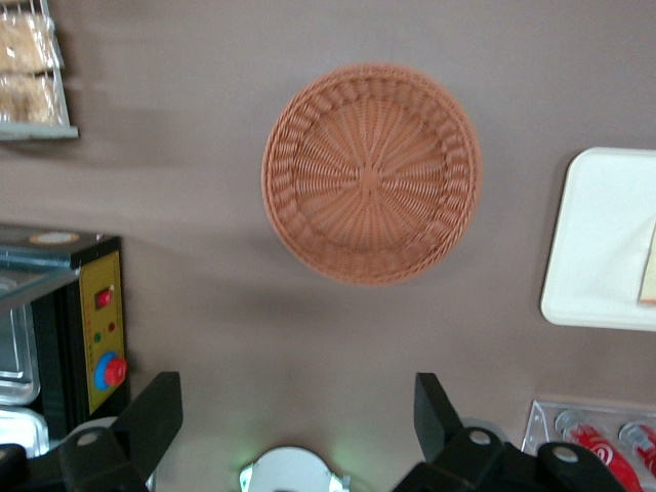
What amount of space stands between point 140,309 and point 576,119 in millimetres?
726

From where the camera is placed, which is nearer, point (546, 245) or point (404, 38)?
point (404, 38)

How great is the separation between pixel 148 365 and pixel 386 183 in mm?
511

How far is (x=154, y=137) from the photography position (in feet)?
1.936

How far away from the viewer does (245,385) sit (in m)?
0.690

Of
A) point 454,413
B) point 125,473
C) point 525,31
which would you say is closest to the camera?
point 125,473

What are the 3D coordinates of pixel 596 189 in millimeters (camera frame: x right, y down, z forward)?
(382, -90, 569)

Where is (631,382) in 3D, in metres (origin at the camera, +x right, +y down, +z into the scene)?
(0.491, 0.215, 0.645)

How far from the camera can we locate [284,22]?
54.0cm

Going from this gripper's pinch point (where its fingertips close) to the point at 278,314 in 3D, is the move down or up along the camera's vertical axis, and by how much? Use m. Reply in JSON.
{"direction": "down", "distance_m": 0.050}

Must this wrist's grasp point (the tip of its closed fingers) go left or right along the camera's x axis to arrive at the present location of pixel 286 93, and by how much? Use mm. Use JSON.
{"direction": "left", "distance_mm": 51}

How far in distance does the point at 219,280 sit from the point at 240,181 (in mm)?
163

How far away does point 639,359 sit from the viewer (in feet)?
2.080

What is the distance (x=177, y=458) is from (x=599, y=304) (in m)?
0.776

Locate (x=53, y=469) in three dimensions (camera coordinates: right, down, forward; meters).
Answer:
(-0.070, 0.055, 0.100)

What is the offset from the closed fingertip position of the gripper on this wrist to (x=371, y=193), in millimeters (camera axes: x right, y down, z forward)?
(72, -137, 418)

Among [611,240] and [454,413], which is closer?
[454,413]

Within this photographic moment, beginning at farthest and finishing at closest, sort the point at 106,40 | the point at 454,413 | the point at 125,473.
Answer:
the point at 106,40, the point at 454,413, the point at 125,473

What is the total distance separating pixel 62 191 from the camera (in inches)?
24.39

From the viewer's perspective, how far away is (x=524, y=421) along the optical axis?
2.216 ft

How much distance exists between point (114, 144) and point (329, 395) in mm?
530

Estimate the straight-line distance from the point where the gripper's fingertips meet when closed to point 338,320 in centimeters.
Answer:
48.8

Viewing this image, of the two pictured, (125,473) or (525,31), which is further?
(525,31)

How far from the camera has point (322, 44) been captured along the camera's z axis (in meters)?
0.544

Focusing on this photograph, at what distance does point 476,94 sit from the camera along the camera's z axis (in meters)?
0.549

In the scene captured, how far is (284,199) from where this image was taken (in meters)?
0.569

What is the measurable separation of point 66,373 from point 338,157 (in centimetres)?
48.5
